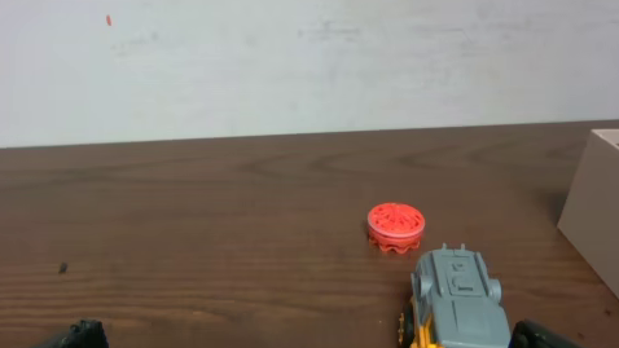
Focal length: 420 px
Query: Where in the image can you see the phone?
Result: no phone visible
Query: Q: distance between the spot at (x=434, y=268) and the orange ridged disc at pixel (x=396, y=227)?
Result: 11.9 centimetres
